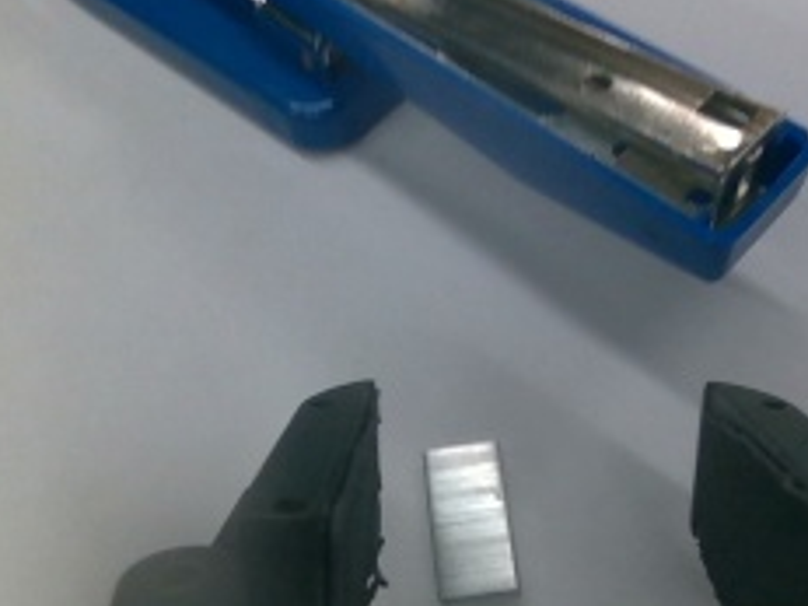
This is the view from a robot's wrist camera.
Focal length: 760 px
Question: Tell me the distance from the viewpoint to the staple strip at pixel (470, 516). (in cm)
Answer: around 12 cm

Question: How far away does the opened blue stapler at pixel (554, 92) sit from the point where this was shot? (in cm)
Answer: around 12 cm

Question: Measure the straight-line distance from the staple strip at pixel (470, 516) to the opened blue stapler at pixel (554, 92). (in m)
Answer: around 0.07 m

